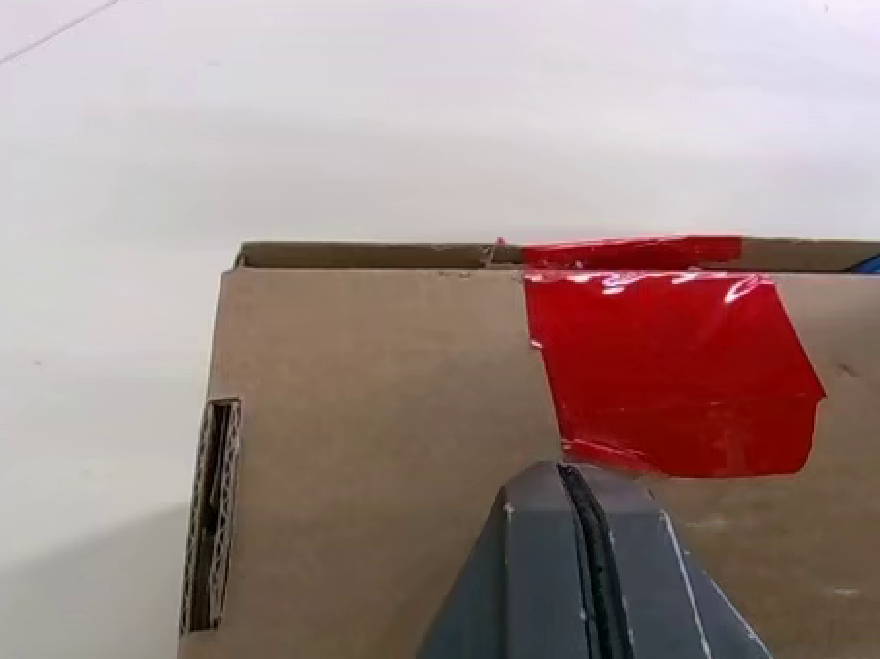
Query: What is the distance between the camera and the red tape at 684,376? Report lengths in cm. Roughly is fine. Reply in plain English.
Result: The z-distance from the camera to the red tape at 684,376 is 12 cm.
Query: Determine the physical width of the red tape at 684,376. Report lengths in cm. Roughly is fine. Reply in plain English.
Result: In reality, the red tape at 684,376 is 4 cm wide.
